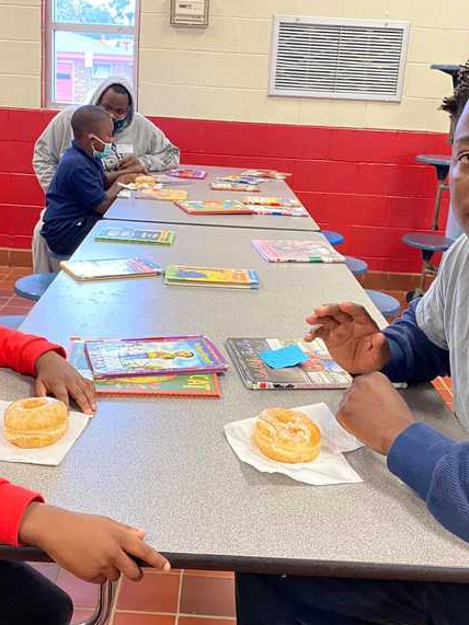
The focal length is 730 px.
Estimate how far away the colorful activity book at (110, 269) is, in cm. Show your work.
Endpoints: (63, 271), (159, 268)
Actual span ≈ 29.8 cm
Span in pixels = √((159 − 63)² + (271 − 268)²) = 96 px
Depth = focal length × actual span ÷ span in pixels = 730 × 29.8 ÷ 96 = 226.6 cm
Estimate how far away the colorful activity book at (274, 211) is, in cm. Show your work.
Endpoints: (250, 210), (307, 212)
Actual span ≈ 27.8 cm
Span in pixels = √((307 − 250)² + (212 − 210)²) = 57 px
Depth = focal length × actual span ÷ span in pixels = 730 × 27.8 ÷ 57 = 356.0 cm
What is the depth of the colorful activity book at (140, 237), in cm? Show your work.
Endpoints: (96, 234), (175, 237)
Actual span ≈ 29.8 cm
Span in pixels = √((175 − 96)² + (237 − 234)²) = 79 px
Depth = focal length × actual span ÷ span in pixels = 730 × 29.8 ÷ 79 = 275.4 cm
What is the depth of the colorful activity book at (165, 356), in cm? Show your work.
Endpoints: (87, 359), (223, 353)
Actual span ≈ 29.6 cm
Span in pixels = √((223 − 87)² + (359 − 353)²) = 136 px
Depth = focal length × actual span ÷ span in pixels = 730 × 29.6 ÷ 136 = 158.9 cm
